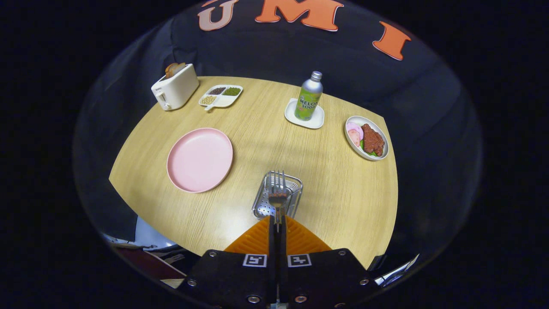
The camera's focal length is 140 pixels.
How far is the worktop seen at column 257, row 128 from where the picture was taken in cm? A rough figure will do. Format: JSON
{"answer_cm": 41}

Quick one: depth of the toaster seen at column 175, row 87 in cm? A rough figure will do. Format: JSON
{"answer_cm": 34}

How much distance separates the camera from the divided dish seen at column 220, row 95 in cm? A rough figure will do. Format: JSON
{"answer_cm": 45}

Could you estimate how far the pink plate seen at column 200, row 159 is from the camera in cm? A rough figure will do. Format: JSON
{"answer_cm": 35}

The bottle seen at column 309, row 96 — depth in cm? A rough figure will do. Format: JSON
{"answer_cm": 34}

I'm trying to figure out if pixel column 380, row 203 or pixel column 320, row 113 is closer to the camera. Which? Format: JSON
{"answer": "pixel column 380, row 203"}

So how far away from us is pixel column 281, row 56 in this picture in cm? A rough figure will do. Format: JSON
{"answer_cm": 46}

